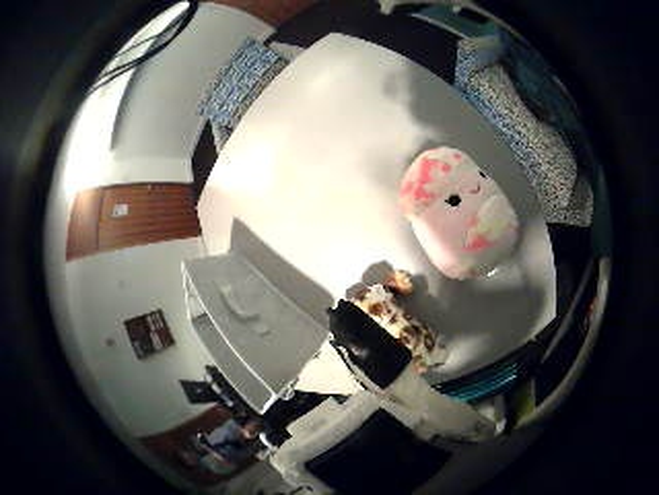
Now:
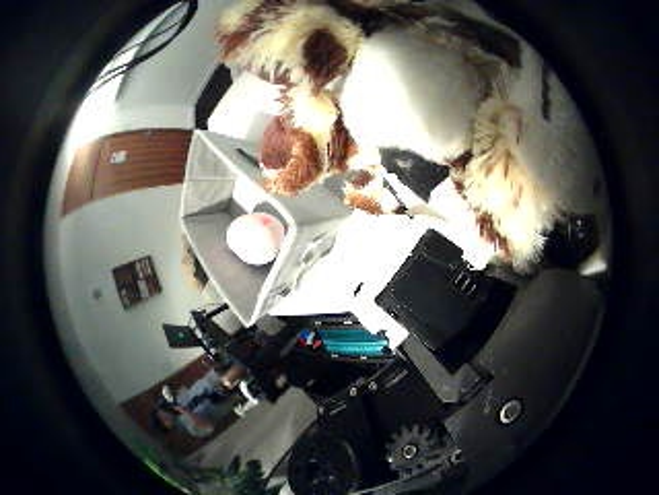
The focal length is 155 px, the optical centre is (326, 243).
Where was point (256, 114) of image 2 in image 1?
[235, 221]
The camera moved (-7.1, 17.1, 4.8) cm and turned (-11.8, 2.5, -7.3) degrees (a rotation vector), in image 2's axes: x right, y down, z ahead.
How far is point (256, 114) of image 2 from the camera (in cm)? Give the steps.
In image 1: (235, 221)
Lens distortion: too large to triangulate
Depth ≈ 31.1 cm
